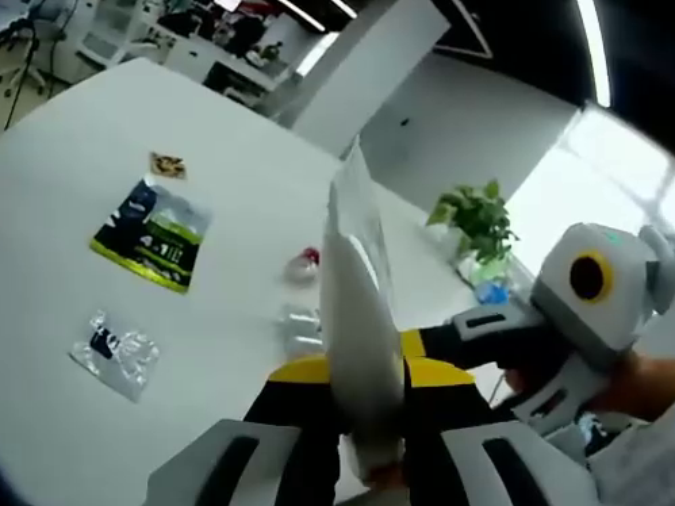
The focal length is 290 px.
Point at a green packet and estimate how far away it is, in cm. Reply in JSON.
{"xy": [153, 234], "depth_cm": 24.6}
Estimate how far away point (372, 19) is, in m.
2.419
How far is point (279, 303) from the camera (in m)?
0.320
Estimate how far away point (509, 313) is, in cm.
15.9
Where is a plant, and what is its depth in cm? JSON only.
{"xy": [474, 210], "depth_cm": 108.3}
